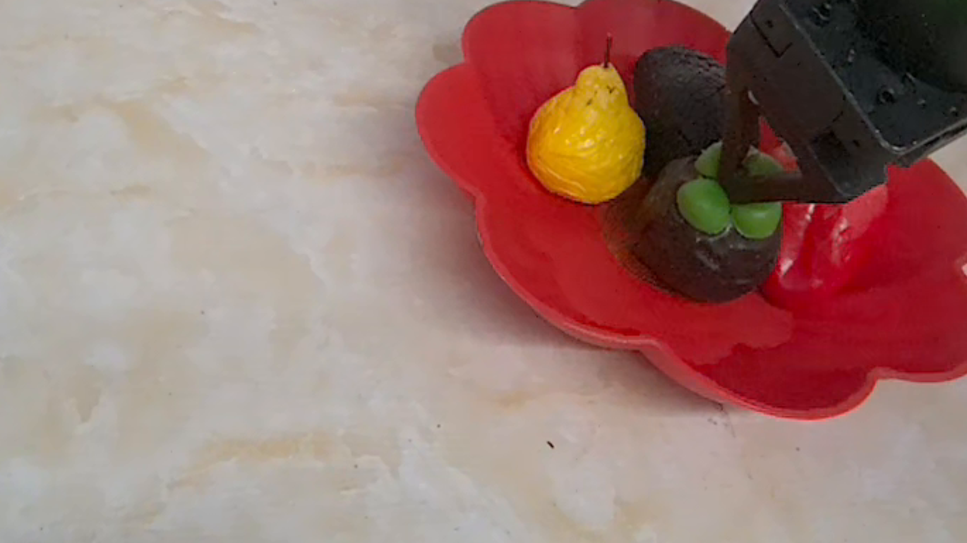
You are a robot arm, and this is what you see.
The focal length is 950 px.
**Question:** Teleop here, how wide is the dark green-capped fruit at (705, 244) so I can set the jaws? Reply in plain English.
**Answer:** Approximately 0.059 m.

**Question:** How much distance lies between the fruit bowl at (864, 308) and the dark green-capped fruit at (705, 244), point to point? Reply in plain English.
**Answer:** Just about 0.085 m.

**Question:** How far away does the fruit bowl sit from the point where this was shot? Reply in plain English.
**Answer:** The depth is 0.414 m.

